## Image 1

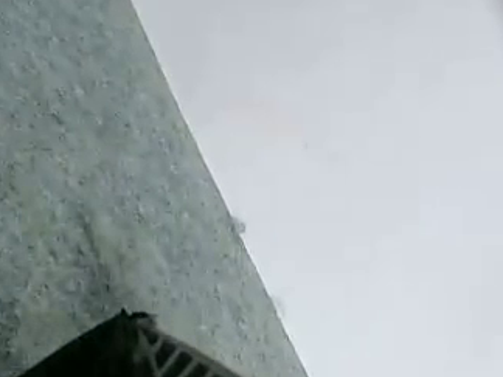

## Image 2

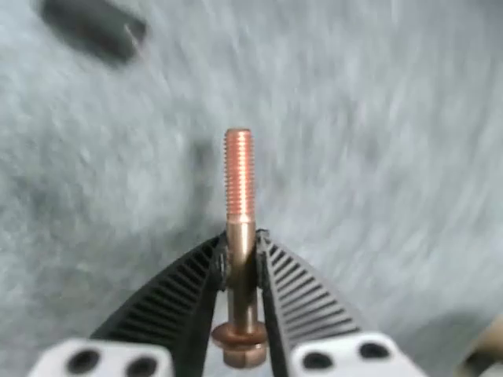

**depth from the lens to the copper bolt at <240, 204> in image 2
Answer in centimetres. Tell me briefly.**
12 cm.

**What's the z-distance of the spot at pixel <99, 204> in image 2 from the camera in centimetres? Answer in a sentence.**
It's about 17 cm away.

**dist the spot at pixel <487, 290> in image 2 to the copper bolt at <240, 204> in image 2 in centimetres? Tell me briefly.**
Close to 12 cm.

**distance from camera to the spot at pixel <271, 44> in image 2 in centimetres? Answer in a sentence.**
That's 13 cm.

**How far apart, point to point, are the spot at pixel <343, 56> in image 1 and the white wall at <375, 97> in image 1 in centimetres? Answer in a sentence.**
I get 3 cm.

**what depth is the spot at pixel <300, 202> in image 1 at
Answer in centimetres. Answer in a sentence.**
It's about 47 cm away.

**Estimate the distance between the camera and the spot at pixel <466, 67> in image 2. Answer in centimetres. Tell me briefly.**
13 cm or so.

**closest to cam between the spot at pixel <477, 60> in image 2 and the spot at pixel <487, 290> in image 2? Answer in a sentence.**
The spot at pixel <477, 60> in image 2 is closer to the camera.

